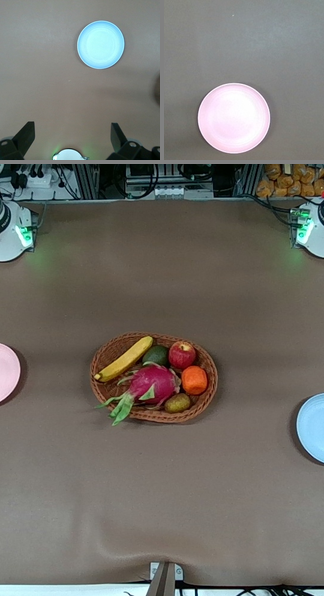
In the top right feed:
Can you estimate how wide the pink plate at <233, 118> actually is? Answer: My estimate is 19.7 cm.
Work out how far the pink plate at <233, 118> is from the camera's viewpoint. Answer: It's 63.9 cm away.
